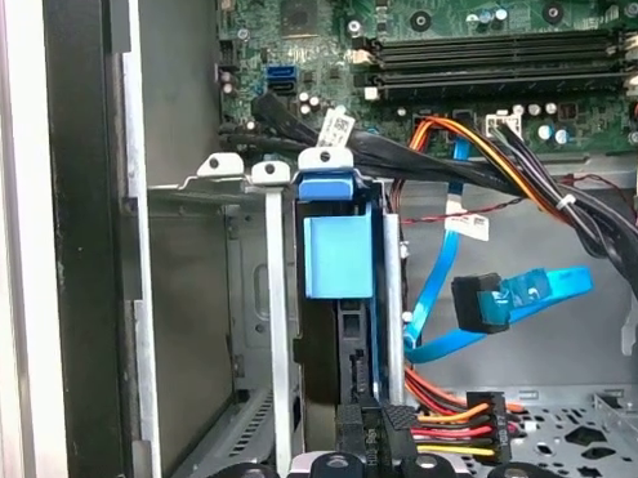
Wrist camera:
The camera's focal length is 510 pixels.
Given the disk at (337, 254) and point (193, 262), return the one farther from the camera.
point (193, 262)

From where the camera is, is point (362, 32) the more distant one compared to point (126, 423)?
yes

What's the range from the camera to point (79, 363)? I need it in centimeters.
15.7

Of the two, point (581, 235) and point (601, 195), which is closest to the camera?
point (581, 235)

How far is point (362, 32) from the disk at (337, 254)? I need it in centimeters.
18.5

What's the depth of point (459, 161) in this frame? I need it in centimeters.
24.7

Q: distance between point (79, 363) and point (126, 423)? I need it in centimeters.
2.3

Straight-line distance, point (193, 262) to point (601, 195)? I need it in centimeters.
23.2

